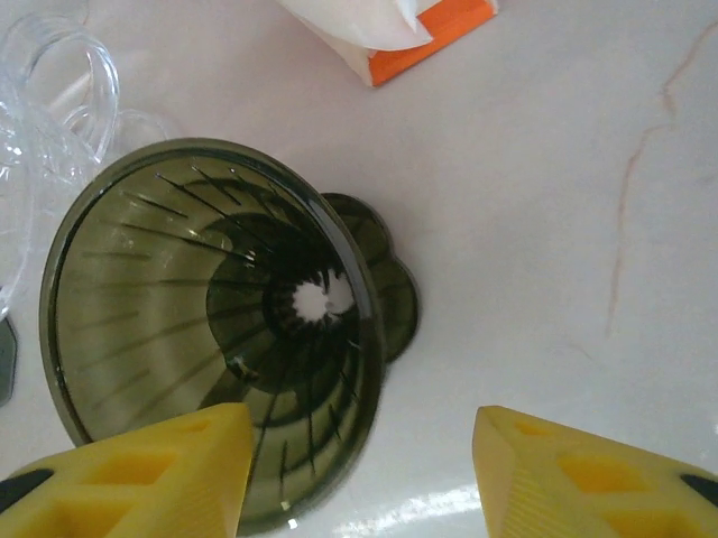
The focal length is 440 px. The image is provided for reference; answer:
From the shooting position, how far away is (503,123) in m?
0.17

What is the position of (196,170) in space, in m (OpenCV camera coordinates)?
(-0.043, -0.026, 0.118)

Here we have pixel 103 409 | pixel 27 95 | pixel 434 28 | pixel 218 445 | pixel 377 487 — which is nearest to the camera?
pixel 218 445

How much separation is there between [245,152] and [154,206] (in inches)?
1.60

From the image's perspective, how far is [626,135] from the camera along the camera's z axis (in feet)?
0.50

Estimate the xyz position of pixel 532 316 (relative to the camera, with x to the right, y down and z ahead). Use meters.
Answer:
(0.066, 0.018, 0.166)

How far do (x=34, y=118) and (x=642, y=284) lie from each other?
0.987 feet

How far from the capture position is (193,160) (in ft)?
0.37

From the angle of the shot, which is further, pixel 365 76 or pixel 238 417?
pixel 365 76

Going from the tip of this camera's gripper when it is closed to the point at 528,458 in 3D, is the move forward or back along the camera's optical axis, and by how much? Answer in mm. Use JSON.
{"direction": "back", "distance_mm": 26}

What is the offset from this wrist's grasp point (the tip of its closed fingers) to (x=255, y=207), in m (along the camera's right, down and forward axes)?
(-0.032, -0.052, 0.041)

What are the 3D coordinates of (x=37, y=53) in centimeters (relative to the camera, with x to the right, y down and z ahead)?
(-17.0, -11.5, 23.3)

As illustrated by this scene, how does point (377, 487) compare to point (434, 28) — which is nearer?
point (434, 28)

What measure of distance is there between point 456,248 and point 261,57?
11.9 centimetres

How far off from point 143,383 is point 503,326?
13.0 centimetres

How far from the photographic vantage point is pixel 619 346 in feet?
0.52

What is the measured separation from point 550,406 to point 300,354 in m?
0.10

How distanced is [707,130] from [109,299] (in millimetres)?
203

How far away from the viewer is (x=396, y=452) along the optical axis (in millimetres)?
186

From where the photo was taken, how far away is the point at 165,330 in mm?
153

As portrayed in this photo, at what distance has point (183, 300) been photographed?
0.514ft

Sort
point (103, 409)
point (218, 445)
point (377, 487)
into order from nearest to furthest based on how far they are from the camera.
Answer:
point (218, 445) → point (103, 409) → point (377, 487)

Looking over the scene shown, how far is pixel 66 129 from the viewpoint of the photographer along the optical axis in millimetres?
230

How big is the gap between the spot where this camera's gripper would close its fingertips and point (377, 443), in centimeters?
10.4

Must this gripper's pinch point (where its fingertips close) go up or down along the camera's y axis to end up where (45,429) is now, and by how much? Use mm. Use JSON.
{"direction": "down", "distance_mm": 59}

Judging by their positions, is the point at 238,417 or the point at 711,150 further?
the point at 711,150

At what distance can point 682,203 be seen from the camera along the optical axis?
14.9 cm
